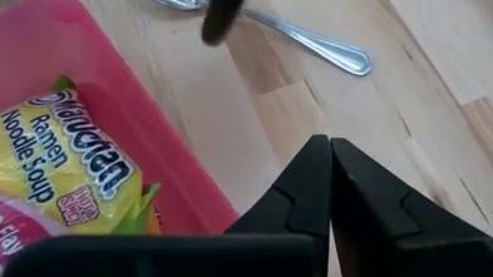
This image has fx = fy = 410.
**Question:** If the arm jogs its gripper a bit to the right in the camera image, does that move it toward or away from the chili shrimp ramen packet located at (18, 178)?
A. away from B. toward
**Answer:** A

**Question:** After a pan to centre the chili shrimp ramen packet located at (18, 178) that goes twice as far as needed, on which side of centre does the chili shrimp ramen packet located at (18, 178) end up, left or right?
A. left B. right
**Answer:** B

